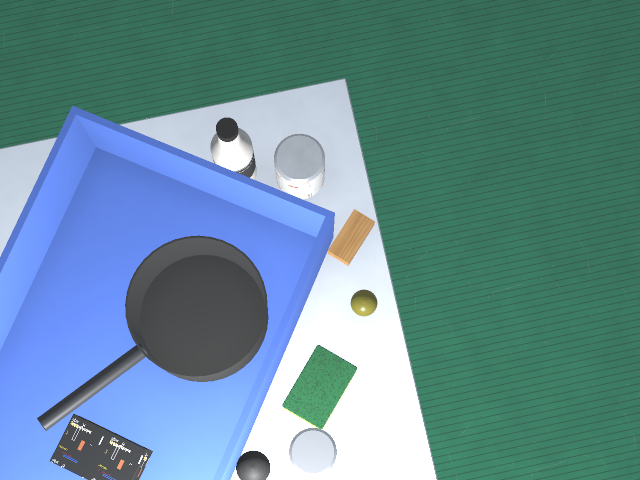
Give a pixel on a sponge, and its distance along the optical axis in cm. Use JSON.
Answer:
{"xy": [319, 387], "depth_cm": 185.2}

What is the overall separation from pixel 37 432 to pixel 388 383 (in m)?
0.520

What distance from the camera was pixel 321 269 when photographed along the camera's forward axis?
1919 millimetres

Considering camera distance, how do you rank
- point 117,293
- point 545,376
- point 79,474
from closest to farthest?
point 79,474 < point 117,293 < point 545,376

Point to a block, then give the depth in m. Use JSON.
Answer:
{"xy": [351, 237], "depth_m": 1.904}

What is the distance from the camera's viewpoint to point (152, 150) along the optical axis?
5.939 ft

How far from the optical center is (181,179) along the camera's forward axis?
6.310 ft

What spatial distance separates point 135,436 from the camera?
186.5 centimetres

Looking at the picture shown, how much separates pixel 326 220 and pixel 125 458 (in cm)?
44.0

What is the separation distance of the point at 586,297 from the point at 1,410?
1.349 meters

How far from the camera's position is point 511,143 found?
279.2 centimetres

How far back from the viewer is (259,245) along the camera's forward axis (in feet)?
6.310

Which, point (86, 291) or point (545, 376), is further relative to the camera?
point (545, 376)

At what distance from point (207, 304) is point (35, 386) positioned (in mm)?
280

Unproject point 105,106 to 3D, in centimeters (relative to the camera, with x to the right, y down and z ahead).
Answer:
(-47.3, -29.4, 280.6)

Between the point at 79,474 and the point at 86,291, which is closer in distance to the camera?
the point at 79,474

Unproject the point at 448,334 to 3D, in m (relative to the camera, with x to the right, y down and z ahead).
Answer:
(0.273, 0.201, 2.707)

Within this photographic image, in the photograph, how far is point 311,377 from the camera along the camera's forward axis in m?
1.855

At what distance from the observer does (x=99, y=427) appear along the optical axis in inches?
71.06
